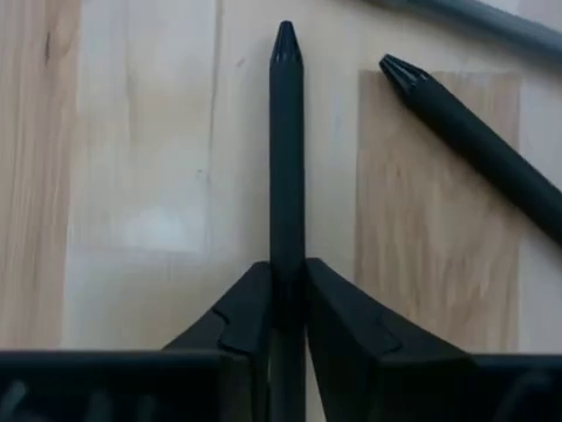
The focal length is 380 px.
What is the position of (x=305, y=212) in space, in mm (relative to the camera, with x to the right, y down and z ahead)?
(6, 0, 95)

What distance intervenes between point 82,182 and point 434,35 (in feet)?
0.324

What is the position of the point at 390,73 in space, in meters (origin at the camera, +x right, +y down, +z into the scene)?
(0.026, -0.033, 0.094)

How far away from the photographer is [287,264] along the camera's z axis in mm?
93

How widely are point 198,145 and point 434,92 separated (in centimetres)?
6.0

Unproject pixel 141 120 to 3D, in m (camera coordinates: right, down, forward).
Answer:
(-0.037, -0.024, 0.098)

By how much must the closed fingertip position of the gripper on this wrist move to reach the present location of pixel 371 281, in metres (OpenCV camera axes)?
(0.020, -0.003, -0.014)

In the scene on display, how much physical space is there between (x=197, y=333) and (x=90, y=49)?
8.1 centimetres

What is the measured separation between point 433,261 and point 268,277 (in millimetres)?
41

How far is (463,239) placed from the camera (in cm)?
9.7

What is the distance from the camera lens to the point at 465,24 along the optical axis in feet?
0.320

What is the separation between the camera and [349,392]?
0.233 ft

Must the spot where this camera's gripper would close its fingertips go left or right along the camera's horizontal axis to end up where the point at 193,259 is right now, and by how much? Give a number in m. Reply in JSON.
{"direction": "left", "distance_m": 0.025}

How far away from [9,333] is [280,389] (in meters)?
0.076

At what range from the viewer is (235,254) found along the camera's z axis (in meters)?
0.095

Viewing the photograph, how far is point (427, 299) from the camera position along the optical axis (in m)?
0.096

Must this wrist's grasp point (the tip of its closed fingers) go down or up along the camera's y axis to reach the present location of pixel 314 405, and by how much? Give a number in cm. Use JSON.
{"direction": "down", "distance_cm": 3.0}

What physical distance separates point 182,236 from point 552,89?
0.099 meters

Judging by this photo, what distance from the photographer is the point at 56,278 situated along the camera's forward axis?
99mm

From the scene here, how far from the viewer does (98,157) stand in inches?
3.88

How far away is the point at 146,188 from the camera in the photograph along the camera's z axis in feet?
0.323

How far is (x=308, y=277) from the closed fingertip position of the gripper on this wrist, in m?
0.014
